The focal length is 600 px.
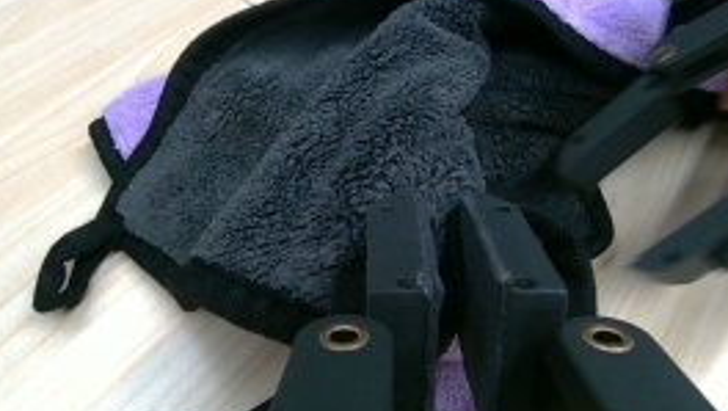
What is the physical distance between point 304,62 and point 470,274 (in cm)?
12.2

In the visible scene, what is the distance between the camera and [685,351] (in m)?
0.187

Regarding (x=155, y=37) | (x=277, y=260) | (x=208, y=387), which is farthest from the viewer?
(x=155, y=37)

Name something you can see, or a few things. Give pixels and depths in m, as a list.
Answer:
- cloth (354,131): 0.150 m

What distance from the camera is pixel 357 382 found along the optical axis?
64mm

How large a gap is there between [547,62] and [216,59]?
0.112 metres

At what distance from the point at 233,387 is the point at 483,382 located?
116 millimetres

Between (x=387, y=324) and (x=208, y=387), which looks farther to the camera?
(x=208, y=387)

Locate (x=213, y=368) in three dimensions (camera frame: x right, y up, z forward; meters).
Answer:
(-0.045, -0.049, 0.183)

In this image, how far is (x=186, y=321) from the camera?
0.193 m

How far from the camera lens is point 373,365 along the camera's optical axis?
6.6 cm

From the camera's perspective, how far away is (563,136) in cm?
20.2

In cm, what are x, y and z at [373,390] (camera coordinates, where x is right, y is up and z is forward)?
(0.1, -1.9, 6.2)

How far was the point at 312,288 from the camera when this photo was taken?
124 millimetres

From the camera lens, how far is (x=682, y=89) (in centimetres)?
18.5

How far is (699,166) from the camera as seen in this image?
234mm

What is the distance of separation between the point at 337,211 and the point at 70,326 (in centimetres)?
11.0

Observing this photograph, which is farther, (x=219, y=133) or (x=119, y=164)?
(x=119, y=164)
